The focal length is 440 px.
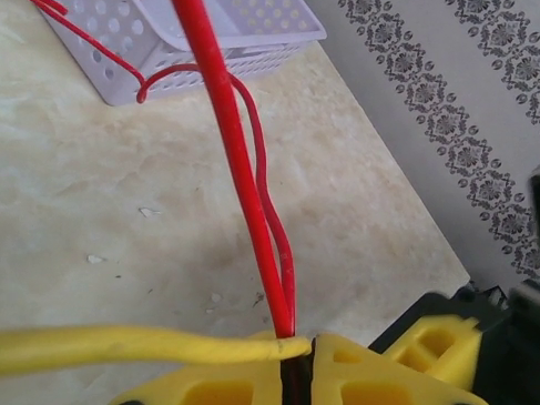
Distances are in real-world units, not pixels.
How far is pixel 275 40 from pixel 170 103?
0.10m

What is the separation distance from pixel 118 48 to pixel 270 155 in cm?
17.6

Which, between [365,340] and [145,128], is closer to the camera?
[145,128]

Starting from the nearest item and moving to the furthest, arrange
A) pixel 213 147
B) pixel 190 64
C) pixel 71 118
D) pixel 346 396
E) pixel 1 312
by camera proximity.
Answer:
pixel 346 396, pixel 1 312, pixel 71 118, pixel 190 64, pixel 213 147

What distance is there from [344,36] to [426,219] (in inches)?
13.42

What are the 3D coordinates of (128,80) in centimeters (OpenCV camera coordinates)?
(-9.5, -8.2, 29.7)

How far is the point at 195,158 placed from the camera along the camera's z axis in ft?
1.15

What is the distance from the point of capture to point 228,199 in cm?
35.3

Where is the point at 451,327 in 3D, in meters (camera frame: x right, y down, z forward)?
(0.062, 0.042, 0.144)

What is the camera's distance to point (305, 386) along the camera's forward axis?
0.08 meters

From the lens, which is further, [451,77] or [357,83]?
[357,83]

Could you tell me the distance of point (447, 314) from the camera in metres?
0.15

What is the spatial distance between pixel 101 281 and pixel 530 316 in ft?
0.69

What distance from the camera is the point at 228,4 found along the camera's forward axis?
0.50 m

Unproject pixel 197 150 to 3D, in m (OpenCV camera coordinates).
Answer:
(-0.058, -0.042, 0.358)

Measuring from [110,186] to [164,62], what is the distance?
0.09 m

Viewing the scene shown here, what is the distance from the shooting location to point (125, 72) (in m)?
0.29

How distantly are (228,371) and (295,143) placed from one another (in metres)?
0.41

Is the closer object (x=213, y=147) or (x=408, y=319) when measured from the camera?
(x=408, y=319)

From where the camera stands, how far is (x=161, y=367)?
24.6 centimetres

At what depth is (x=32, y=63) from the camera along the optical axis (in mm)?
293

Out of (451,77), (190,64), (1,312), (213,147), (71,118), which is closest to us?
(1,312)

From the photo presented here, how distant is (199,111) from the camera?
385 mm
